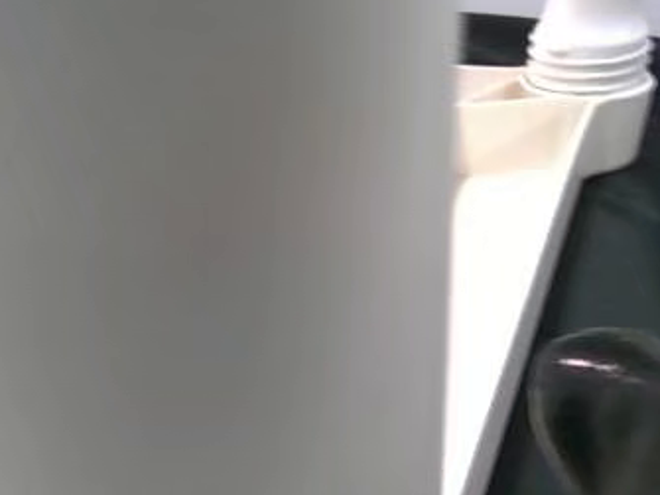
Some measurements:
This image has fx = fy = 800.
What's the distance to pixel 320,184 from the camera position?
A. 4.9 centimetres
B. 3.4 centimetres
A. 4.9 centimetres
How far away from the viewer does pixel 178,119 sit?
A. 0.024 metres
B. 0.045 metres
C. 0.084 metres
B. 0.045 metres
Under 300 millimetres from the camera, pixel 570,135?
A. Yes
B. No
B. No
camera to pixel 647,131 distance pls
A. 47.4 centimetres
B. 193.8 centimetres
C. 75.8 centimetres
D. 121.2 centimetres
A. 47.4 centimetres
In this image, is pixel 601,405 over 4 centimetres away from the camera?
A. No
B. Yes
B. Yes
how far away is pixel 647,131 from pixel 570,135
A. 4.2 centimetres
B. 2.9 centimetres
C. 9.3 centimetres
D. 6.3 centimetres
C. 9.3 centimetres
